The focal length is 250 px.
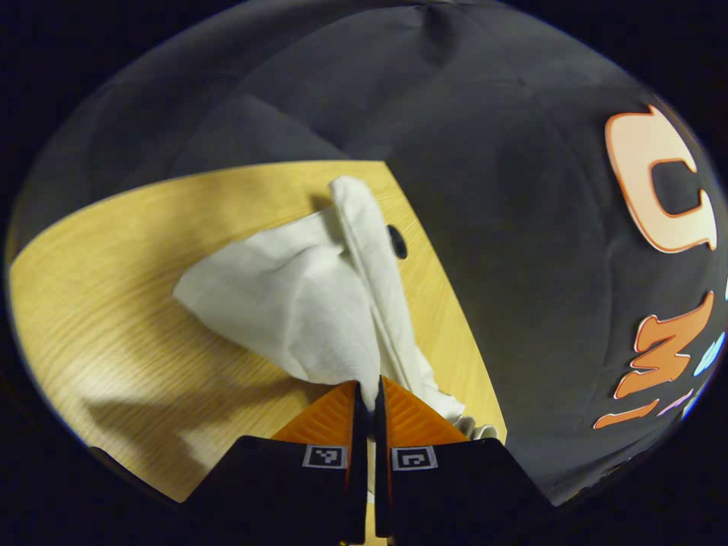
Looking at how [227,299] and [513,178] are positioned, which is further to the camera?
[513,178]

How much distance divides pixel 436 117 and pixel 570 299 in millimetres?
414

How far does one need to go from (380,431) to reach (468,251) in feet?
1.217

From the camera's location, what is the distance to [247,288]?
11.9cm

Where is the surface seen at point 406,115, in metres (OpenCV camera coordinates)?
(0.060, -0.266, 0.285)

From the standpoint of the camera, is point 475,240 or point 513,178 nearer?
point 513,178

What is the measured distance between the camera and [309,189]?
22.0 centimetres

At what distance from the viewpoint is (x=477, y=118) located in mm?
257

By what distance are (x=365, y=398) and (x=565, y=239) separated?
389 millimetres

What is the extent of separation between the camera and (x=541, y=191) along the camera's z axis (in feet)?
0.897

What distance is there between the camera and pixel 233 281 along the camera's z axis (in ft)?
0.378

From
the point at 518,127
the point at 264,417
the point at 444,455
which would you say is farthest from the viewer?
the point at 518,127

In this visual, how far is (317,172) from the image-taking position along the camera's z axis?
9.53 inches

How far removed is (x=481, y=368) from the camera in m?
0.468

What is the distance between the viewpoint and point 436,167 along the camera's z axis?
339 mm

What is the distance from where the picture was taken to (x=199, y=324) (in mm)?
105

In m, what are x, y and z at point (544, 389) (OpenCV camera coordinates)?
(0.465, 0.341, 0.428)

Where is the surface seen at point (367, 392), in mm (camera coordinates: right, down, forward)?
(1, 71, 113)

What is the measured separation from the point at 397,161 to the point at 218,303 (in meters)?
0.363

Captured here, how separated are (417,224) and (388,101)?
246mm

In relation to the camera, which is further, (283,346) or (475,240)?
(475,240)

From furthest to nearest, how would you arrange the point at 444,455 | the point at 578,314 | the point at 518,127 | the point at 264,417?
the point at 578,314, the point at 518,127, the point at 264,417, the point at 444,455

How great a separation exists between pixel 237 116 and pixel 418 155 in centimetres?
28.5
